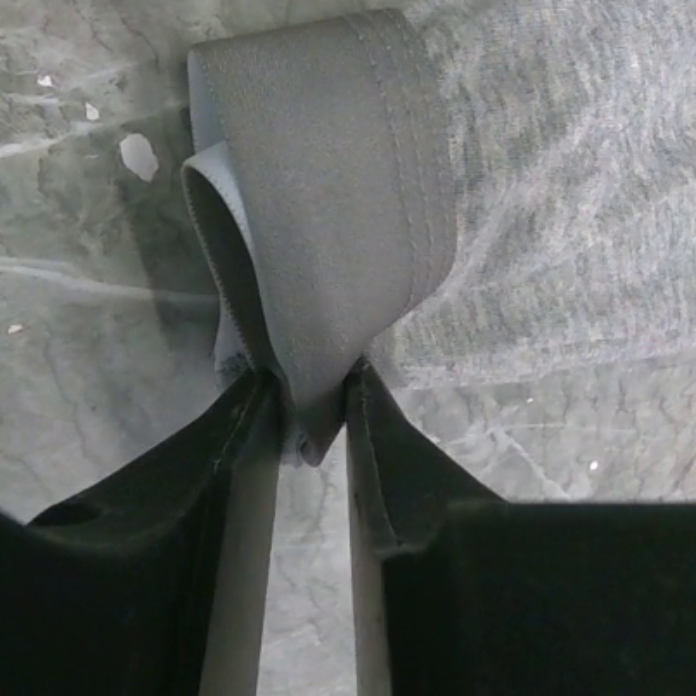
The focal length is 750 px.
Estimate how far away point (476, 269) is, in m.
0.14
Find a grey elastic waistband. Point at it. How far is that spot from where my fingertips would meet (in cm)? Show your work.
Where the fingertips would meet: at (310, 371), depth ≈ 14.9 cm
Grey elastic waistband: at (322, 186), depth ≈ 10.7 cm
Forward = object depth - fingertip depth = 10.7 - 14.9 = -4.2 cm
Right of the fingertips ≈ 0.3 cm
Down from the fingertips ≈ -3.2 cm
Straight-line distance = sqrt(forward^2 + right^2 + down^2) = sqrt((-4.2)^2 + 0.3^2 + (-3.2)^2) = 5.3 cm
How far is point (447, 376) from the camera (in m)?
0.16
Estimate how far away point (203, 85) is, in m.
0.11
